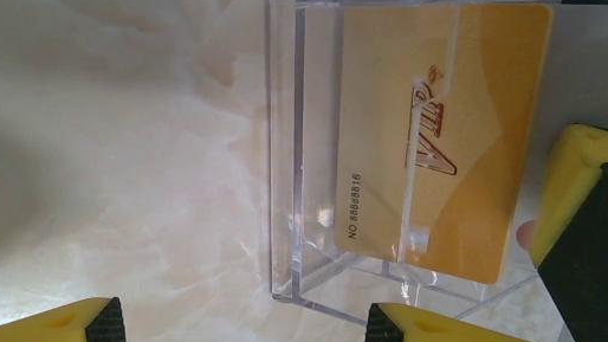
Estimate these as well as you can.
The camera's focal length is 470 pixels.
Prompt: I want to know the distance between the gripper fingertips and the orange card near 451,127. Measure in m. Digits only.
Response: 0.088

